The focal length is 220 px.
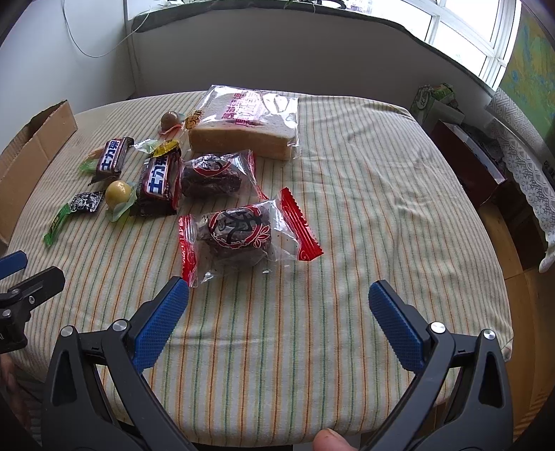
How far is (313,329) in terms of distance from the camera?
4.76 inches

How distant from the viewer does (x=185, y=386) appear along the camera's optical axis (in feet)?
0.303

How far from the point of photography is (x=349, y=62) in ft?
1.775

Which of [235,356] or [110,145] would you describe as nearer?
[235,356]

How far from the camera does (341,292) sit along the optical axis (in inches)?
5.33

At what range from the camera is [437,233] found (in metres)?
0.168

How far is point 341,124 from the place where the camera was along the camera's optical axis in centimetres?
25.7

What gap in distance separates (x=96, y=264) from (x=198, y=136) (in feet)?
0.477

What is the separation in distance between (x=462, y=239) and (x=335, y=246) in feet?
0.490

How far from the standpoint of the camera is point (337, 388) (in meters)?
0.100

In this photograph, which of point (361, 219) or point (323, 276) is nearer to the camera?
point (323, 276)

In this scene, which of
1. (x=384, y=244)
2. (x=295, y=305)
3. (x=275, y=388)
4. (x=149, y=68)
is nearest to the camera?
(x=275, y=388)

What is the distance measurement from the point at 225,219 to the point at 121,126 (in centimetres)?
25.8

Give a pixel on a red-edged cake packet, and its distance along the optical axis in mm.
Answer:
[240,233], 124 mm

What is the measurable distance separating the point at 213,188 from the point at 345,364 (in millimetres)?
150

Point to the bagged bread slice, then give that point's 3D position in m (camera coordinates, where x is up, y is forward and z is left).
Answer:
(246, 124), at (0.092, 0.181, 0.028)

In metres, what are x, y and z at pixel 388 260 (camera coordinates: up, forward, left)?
(-0.027, 0.150, -0.085)

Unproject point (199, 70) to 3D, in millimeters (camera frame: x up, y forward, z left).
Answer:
(522, 564, 266)

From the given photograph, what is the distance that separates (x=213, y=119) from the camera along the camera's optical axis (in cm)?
18.2
